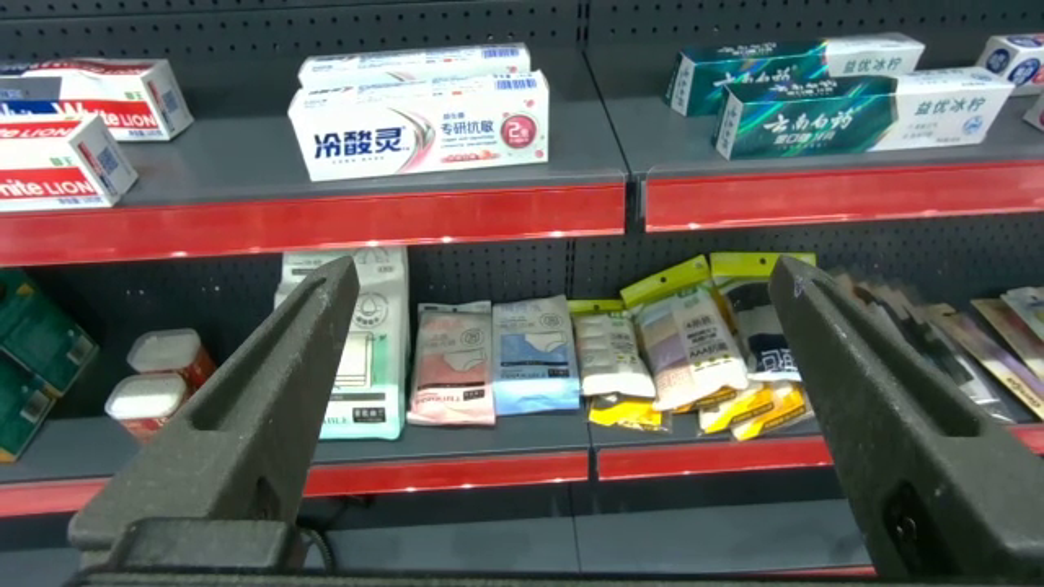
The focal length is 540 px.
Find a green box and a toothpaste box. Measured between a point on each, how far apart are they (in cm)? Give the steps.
Green box: pixel (44, 341), depth ≈ 76.4 cm
Toothpaste box: pixel (875, 54), depth ≈ 47.6 cm
Gap across the image ≈ 102.8 cm
Depth gap = 76.4 - 47.6 = 28.8 cm
Distance = √(gap across the image² + depth gap²) = √(102.8² + 28.8²) = 106.8 cm
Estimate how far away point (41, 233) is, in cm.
40.1
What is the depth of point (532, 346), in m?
0.778
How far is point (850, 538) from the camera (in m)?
1.025
